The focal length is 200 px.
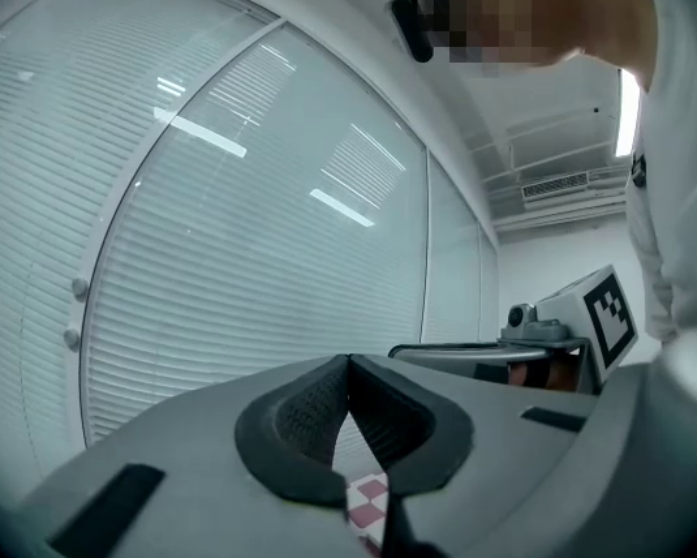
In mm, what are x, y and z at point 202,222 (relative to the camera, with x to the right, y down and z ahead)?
(-312, -114, 349)

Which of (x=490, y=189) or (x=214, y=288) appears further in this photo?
(x=490, y=189)

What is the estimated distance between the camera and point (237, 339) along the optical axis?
15.71 inches

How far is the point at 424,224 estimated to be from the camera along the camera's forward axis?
95.2 centimetres

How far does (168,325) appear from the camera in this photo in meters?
0.306

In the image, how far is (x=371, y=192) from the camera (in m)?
0.704

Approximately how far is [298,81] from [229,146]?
414 millimetres

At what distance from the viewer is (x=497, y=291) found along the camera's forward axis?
216.7 centimetres

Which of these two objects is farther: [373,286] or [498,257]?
[498,257]

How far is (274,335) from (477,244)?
187.8cm

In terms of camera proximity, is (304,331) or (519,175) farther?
(519,175)

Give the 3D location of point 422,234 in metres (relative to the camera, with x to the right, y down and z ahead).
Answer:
(0.376, -0.222, 0.937)

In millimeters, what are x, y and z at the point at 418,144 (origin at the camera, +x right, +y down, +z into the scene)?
(448, -837, 1021)

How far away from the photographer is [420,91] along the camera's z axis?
1161mm

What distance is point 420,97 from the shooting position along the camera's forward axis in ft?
3.741

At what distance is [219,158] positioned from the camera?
1.179ft

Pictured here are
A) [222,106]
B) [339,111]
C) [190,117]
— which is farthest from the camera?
[339,111]

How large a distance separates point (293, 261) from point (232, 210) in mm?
194

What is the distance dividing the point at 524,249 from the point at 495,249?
1.731 feet

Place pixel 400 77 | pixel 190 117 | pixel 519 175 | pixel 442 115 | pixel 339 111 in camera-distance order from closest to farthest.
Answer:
1. pixel 190 117
2. pixel 339 111
3. pixel 400 77
4. pixel 442 115
5. pixel 519 175

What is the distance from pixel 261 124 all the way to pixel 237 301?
0.478 meters

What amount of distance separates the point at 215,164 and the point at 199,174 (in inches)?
1.73

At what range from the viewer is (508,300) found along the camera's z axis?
2.216 m
